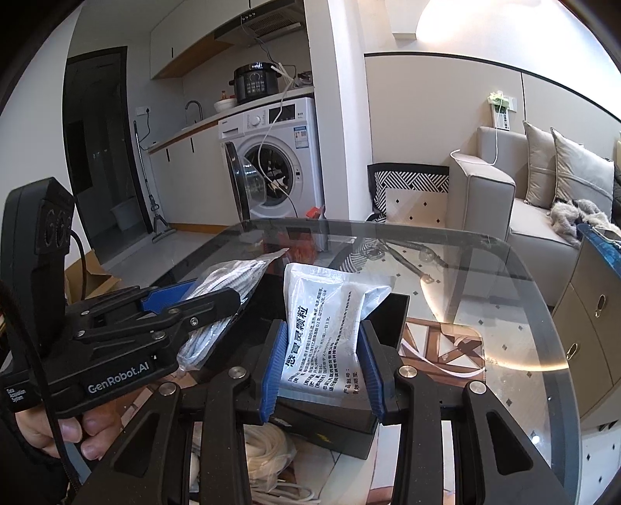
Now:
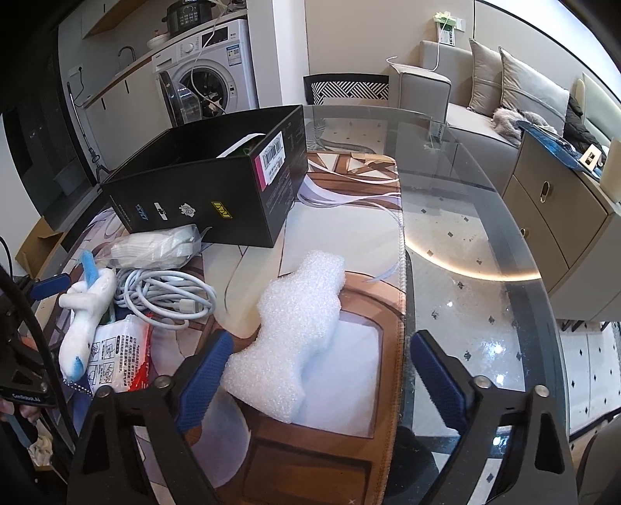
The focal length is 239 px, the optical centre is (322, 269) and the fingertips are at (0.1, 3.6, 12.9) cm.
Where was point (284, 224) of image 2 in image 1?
[376, 433]
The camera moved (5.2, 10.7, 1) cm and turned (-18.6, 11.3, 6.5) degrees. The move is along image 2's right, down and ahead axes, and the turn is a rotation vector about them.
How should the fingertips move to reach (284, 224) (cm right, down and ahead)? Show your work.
Match in image 1: (376, 433)
Lens distortion: too large to triangulate
Depth by eye ≈ 18.8 cm
Right of the camera = (x - centre x) * depth / focal length = (284 - 322) * 18.8 / 239 = -3.0 cm
Down from the camera = (y - centre y) * depth / focal length = (224 - 269) * 18.8 / 239 = -3.5 cm
From the fingertips = (right, down, depth) - fingertips = (-3.0, -3.5, 18.8) - (0.1, 3.6, 12.9) = (-3.1, -7.1, 5.9) cm
Between the fingers? no
